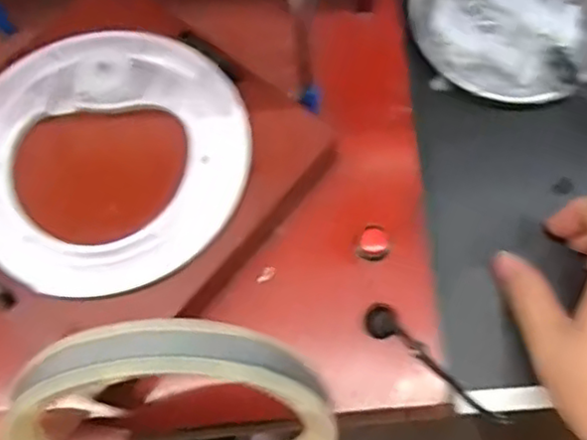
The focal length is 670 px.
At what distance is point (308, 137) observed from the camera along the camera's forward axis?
327 millimetres

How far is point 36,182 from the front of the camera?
1.059ft

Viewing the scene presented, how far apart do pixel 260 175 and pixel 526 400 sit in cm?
18.3

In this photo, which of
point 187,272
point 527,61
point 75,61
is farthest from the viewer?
point 527,61

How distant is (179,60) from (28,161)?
0.286 ft

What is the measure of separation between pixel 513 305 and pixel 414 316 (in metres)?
0.06

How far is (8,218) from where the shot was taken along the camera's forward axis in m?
0.32

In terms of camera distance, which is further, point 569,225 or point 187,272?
point 569,225

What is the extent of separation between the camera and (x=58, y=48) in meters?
0.35

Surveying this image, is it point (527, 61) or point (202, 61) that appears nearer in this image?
point (202, 61)

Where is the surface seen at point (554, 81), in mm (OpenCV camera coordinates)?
(162, -86, 401)

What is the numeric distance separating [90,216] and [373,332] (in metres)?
0.15

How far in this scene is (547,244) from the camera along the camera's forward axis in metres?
0.38

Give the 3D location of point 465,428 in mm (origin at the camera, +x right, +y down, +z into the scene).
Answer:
(146, 177, 558)

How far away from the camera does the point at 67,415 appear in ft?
0.97

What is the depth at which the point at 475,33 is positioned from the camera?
421 millimetres

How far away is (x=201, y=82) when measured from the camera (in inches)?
13.35

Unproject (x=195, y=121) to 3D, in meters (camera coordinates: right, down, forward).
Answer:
(-0.047, -0.048, 0.329)

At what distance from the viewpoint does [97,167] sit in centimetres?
32.6

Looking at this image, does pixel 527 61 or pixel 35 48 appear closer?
pixel 35 48

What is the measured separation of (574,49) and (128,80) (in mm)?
272

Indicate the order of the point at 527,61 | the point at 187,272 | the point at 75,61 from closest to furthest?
1. the point at 187,272
2. the point at 75,61
3. the point at 527,61

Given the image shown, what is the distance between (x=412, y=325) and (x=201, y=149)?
132 millimetres
